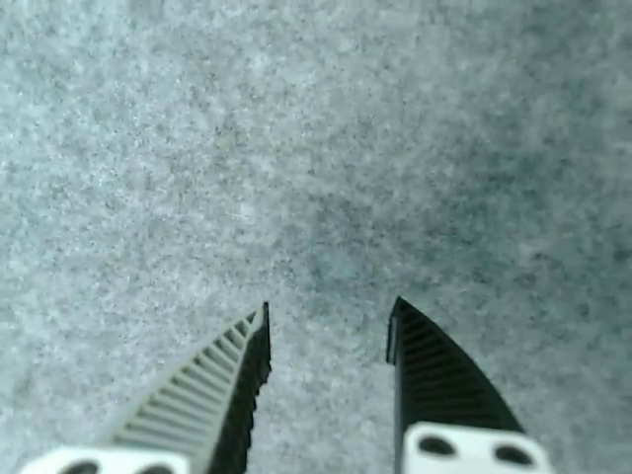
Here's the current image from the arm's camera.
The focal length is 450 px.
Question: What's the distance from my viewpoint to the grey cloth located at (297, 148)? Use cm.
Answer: 12.7 centimeters.

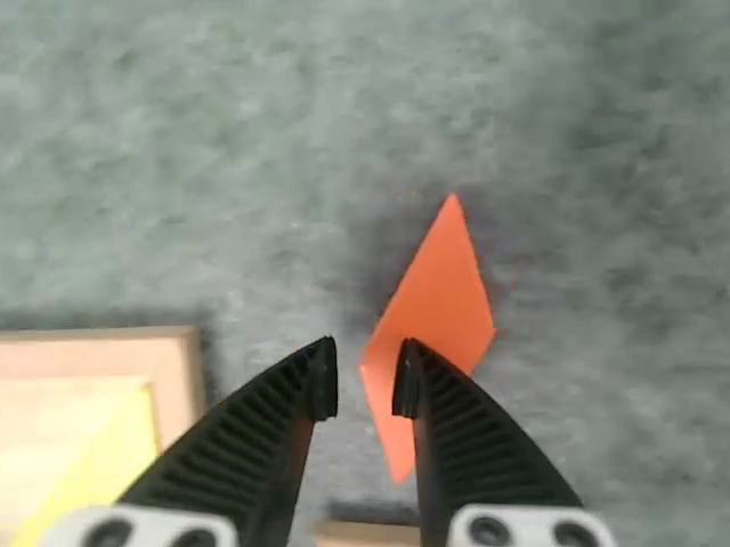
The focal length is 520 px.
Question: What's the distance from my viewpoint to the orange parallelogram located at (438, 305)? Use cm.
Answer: 12.6 centimeters.

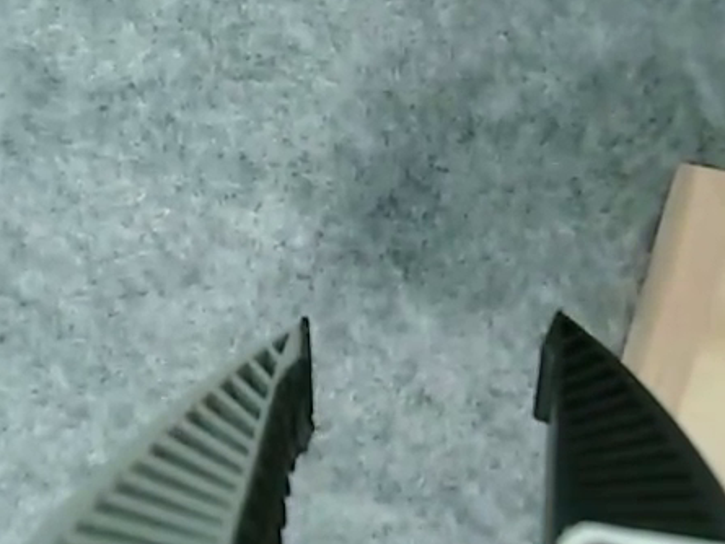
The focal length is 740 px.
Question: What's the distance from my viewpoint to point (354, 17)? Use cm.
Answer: 12.4 centimeters.

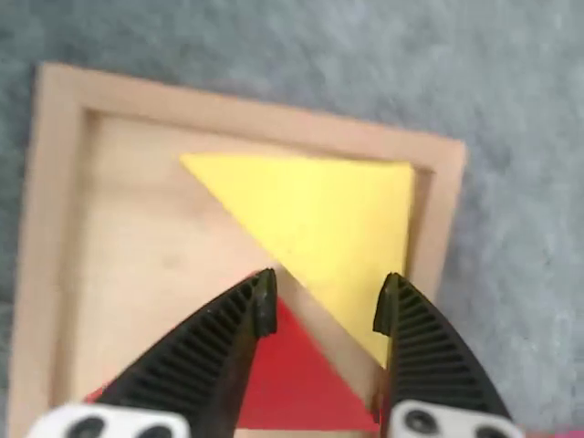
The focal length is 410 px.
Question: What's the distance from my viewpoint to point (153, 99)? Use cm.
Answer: 12.2 centimeters.

